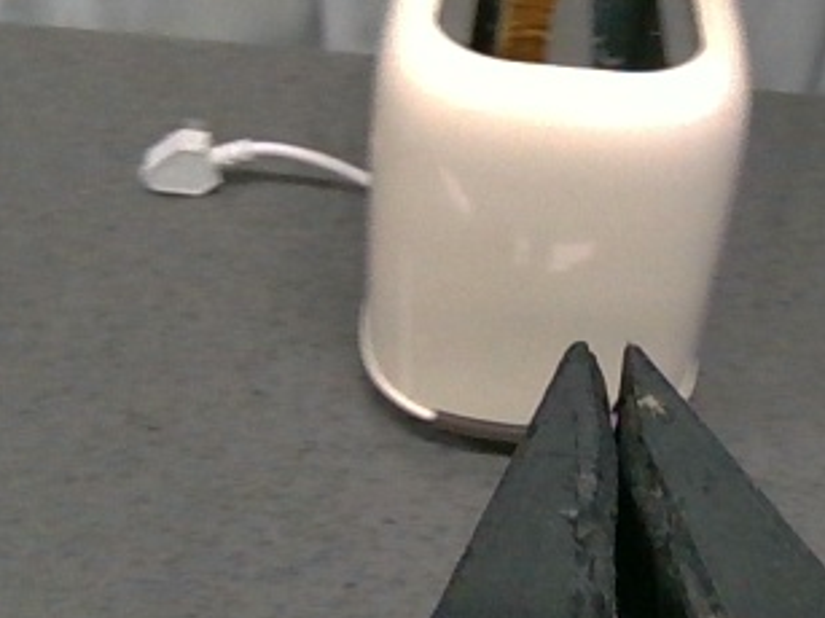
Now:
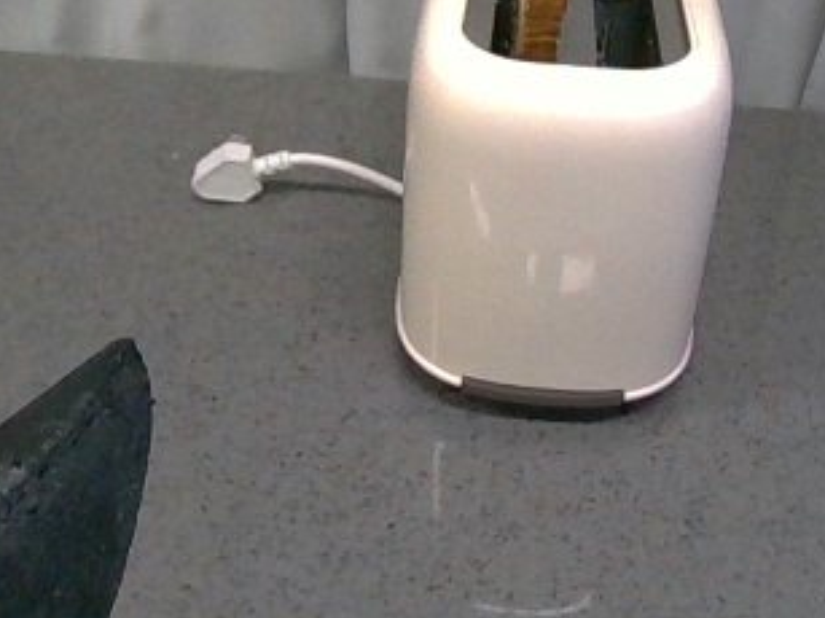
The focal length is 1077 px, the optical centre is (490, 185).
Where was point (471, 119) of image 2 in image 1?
[446, 124]
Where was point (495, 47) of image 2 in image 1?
[477, 34]
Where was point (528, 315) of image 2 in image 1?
[508, 346]
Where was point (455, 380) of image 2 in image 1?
[426, 413]
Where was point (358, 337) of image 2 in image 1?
[322, 355]
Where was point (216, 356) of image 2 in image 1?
[160, 376]
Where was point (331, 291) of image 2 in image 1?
[293, 301]
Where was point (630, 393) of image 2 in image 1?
hidden
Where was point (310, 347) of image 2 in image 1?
[266, 368]
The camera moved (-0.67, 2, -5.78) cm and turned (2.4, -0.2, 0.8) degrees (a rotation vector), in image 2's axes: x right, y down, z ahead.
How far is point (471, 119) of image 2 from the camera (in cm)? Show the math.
Same point in image 1: (446, 124)
Lens distortion: small
With the camera's turn undone = (446, 124) rotated by (-2.4, 0.2, -0.8) degrees = (449, 170)
Disparity in y = 170 − 119 = 51 px
Pixels from centre = 170 − 185 = -15 px
Depth = (focal length × move down − pixels from centre × move ahead) ÷ disparity = (1077 × 2 − (-15) × (-5.78)) ÷ 51 = (2154 − 86.7) ÷ 51 = 2067.3 ÷ 51 = 40.5 cm
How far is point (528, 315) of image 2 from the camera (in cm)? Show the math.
Same point in image 1: (508, 346)
Lens distortion: small
With the camera's turn undone = (508, 346) rotated by (-2.4, 0.2, -0.8) degrees = (514, 392)
Disparity in y = 392 − 315 = 77 px
Pixels from centre = 392 − 185 = 207 px
Depth = (focal length × move down − pixels from centre × move ahead) ÷ disparity = (1077 × 2 − 207 × (-5.78)) ÷ 77 = (2154 − (-1196.46)) ÷ 77 = 3350.46 ÷ 77 = 43.5 cm
